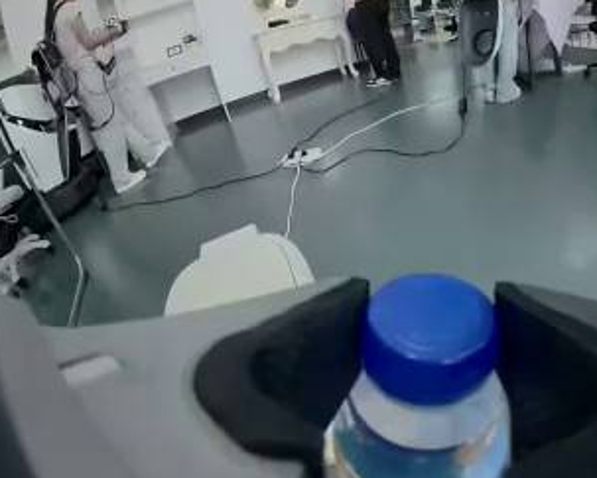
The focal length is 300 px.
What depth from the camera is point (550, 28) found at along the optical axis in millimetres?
1059

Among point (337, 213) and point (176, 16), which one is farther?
point (176, 16)

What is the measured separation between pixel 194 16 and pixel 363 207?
2.95 metres

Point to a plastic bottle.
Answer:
(418, 431)

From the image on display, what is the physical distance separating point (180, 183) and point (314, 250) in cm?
128.6

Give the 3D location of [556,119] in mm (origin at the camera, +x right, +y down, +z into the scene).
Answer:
(1355, -578, 1095)

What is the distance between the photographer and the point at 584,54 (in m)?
1.65

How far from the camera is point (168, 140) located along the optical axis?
9.486 feet

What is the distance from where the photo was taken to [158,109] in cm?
279.1

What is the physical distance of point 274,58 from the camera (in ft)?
10.65

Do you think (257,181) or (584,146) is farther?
(257,181)

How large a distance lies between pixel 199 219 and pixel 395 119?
129.7 centimetres

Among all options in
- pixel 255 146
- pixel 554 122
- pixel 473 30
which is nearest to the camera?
pixel 554 122

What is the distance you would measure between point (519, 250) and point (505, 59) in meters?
1.42

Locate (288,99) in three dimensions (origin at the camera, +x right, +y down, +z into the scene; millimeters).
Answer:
(-178, -1437, 3045)

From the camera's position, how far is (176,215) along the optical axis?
5.590 feet

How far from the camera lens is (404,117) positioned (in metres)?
1.76

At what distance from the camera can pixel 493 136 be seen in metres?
1.21
